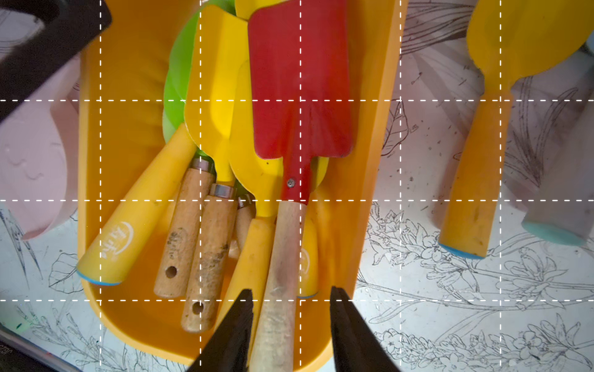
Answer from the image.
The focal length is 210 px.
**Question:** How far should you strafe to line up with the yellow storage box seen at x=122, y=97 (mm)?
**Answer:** left by 109 mm

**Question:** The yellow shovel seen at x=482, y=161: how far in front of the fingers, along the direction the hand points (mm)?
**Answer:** roughly 64 mm

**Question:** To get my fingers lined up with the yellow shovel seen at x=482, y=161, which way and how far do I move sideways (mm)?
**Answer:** right by 121 mm

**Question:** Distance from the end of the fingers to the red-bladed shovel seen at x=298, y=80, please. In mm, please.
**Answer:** roughly 109 mm

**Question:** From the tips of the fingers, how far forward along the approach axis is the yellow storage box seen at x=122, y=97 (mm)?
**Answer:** roughly 77 mm

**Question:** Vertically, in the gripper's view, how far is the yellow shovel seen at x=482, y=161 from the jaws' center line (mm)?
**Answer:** up by 39 mm

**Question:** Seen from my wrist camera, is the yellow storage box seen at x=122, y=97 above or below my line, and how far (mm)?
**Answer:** up by 74 mm

